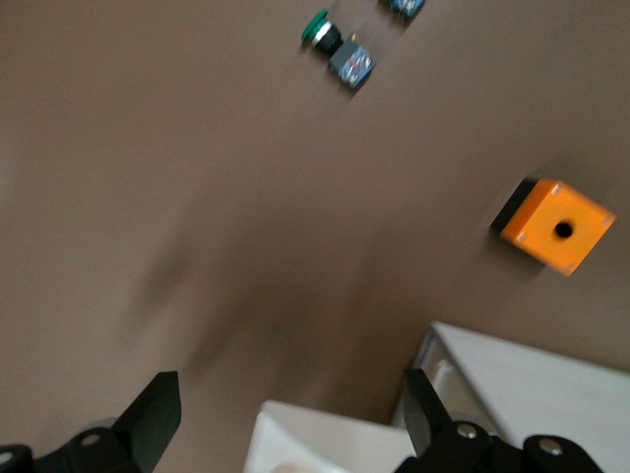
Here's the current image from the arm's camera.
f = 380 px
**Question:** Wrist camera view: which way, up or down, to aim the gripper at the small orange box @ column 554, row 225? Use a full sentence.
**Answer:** To line up on the small orange box @ column 554, row 225, the camera view shows the gripper should go up.

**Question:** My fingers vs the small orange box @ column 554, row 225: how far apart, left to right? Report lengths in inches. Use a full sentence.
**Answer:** The off-center distance of the small orange box @ column 554, row 225 from the gripper centerline is 10.3 inches right.

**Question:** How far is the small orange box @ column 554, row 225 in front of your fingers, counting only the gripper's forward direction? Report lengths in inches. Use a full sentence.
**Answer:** Only counting the approach direction, the small orange box @ column 554, row 225 is forward of the fingertip plane by 9.4 inches.

